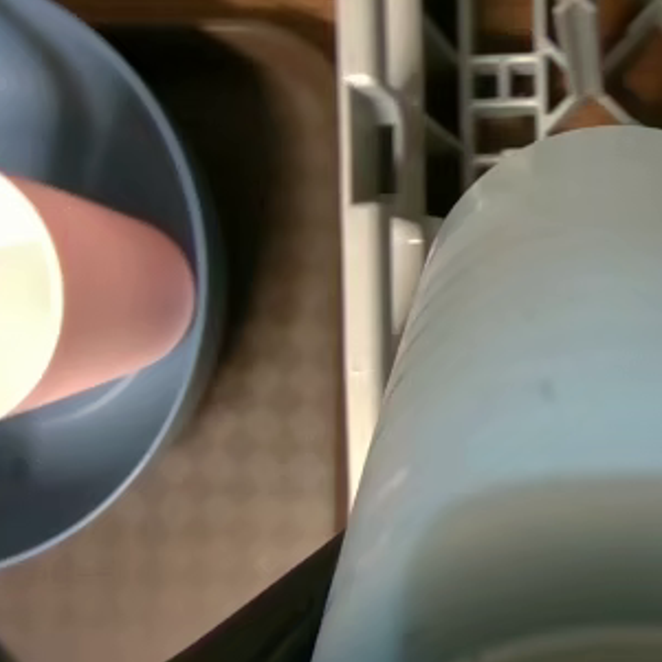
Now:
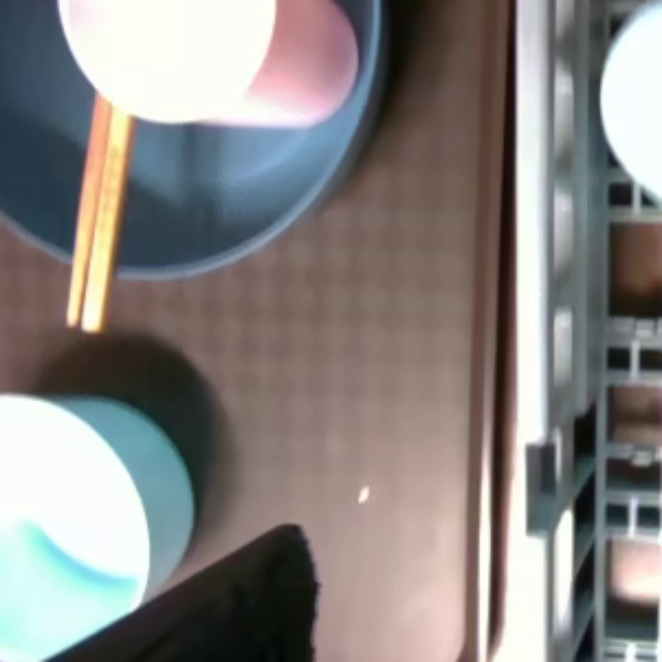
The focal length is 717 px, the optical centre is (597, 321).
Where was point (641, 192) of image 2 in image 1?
hidden
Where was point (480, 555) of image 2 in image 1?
out of view
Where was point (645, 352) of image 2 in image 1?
hidden
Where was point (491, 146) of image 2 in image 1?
hidden
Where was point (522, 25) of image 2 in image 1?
[354, 342]
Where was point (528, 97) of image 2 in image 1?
[365, 424]
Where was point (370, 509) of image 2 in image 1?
out of view
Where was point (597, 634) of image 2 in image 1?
out of view
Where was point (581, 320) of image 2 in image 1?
hidden
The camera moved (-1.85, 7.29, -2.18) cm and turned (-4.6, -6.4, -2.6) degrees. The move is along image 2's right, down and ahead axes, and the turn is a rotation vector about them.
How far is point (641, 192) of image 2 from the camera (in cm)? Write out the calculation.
Same point in image 1: hidden, so can't triangulate
Depth ≈ 28.5 cm
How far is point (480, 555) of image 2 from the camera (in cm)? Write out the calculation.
Same point in image 1: out of view, so can't triangulate
Depth ≈ 32.4 cm
